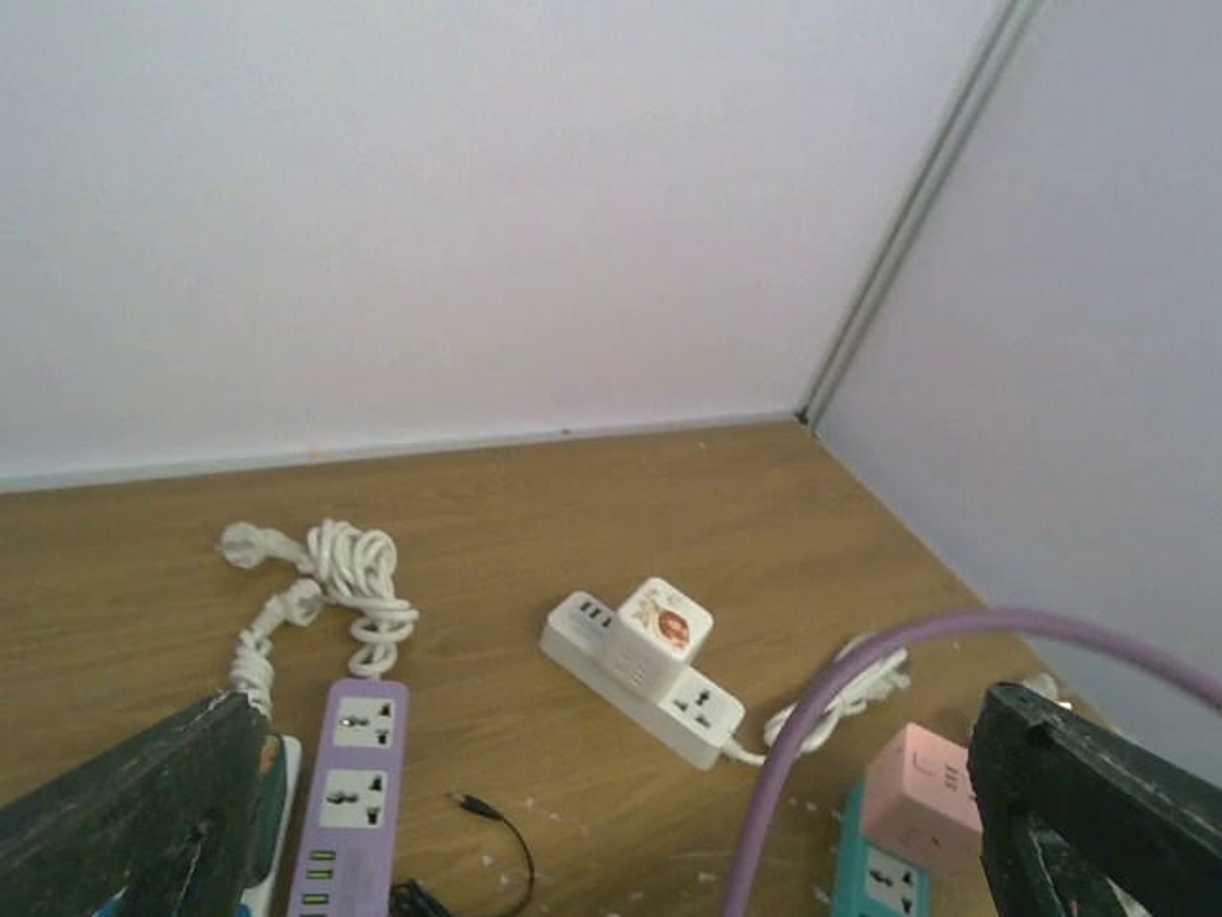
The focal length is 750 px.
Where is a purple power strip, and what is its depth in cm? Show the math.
Location: (340, 877)
Opposite edges: (310, 793), (395, 808)
Span in pixels = √((395 - 310)² + (808 - 793)²) = 86 px
True span ≈ 4.8 cm
Distance = focal length × true span / span in pixels = 750 × 4.8 / 86 = 41.9 cm
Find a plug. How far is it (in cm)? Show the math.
Location: (663, 629)
Opposite edges: (621, 681), (684, 597)
Span in pixels = √((684 - 621)² + (681 - 597)²) = 105 px
True span ≈ 7.3 cm
Distance = focal length × true span / span in pixels = 750 × 7.3 / 105 = 52.1 cm
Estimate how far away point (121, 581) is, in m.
0.52
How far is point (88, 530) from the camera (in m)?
0.55
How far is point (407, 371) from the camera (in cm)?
68.9
